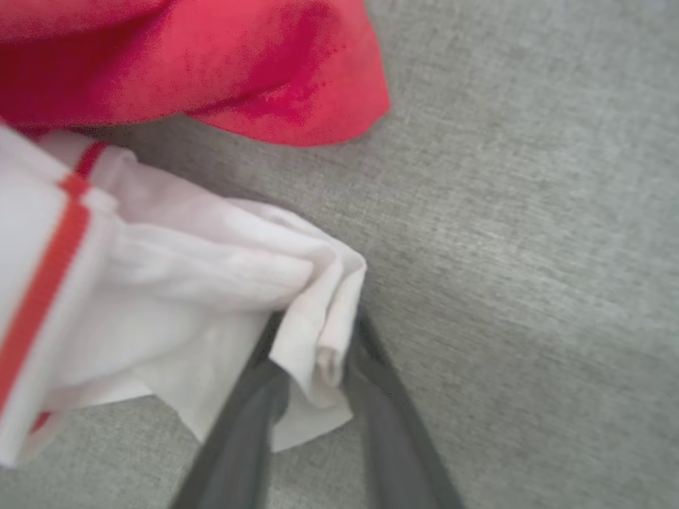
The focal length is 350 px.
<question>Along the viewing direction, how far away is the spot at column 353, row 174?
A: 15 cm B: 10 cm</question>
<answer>B: 10 cm</answer>
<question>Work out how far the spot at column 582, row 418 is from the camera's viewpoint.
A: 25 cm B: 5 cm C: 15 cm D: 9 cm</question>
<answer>D: 9 cm</answer>
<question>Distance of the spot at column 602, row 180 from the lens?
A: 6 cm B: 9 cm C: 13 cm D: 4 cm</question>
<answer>B: 9 cm</answer>
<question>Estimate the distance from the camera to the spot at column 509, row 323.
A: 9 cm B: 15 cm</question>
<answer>A: 9 cm</answer>
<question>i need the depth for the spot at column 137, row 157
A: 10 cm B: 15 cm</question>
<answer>A: 10 cm</answer>
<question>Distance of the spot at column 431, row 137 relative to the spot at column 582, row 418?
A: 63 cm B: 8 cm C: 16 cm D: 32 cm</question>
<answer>B: 8 cm</answer>
